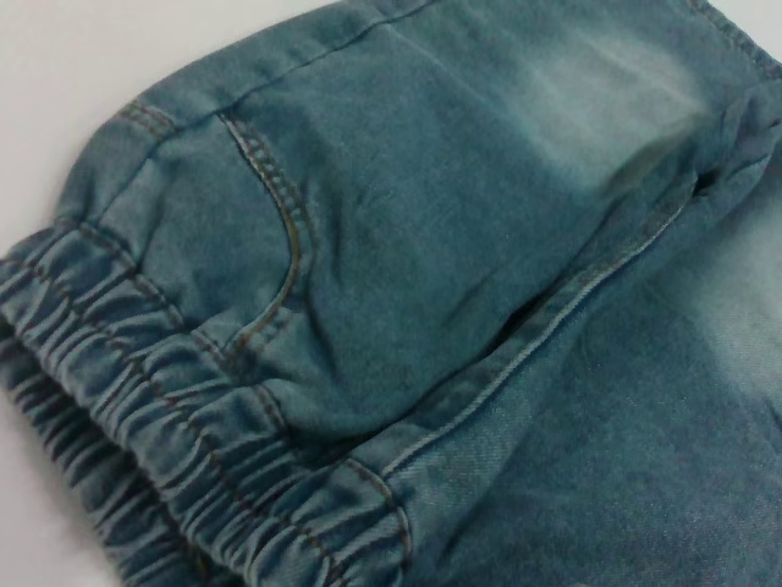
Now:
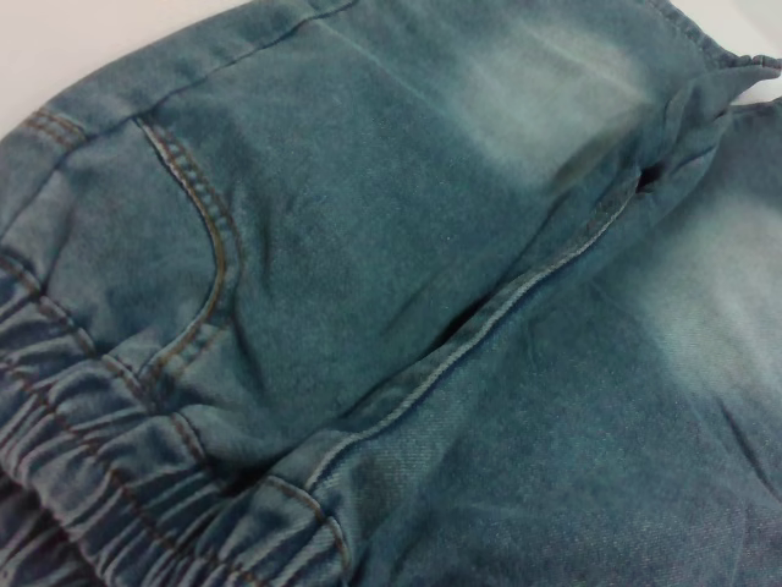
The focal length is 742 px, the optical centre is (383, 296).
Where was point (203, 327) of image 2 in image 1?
[280, 309]
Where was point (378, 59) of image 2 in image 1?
[442, 63]
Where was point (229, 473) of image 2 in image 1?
[305, 443]
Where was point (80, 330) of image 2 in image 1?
[171, 307]
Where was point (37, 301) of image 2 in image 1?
[133, 278]
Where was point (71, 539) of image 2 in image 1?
[162, 500]
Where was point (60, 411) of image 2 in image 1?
[154, 379]
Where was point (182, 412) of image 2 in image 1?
[264, 385]
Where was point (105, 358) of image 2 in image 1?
[194, 333]
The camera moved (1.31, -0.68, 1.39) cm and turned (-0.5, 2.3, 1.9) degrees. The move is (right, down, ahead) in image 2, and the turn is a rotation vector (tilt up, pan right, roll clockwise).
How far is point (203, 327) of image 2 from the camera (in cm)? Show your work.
In image 1: (280, 309)
Lens distortion: small
Corrected for the turn = (280, 309) rotated by (0.5, -2.3, -1.9) degrees = (250, 307)
Shift in x = 250 - 203 = 47 px
Pixels from centre = 250 - 383 = -133 px
Depth = (focal length * move right - pixels from centre * move ahead) / shift = (742 * 1.31 - (-133) * 1.39) / 47 = (972.02 - (-184.87)) / 47 = 1156.89 / 47 = 24.6 cm
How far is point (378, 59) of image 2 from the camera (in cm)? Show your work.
In image 1: (442, 63)
Lens distortion: small
Corrected for the turn = (442, 63) rotated by (0.5, -2.3, -1.9) degrees = (404, 55)
Shift in x = 404 - 378 = 26 px
Pixels from centre = 404 - 383 = 21 px
Depth = (focal length * move right - pixels from centre * move ahead) / shift = (742 * 1.31 - 21 * 1.39) / 26 = (972.02 - 29.19) / 26 = 942.83 / 26 = 36.3 cm
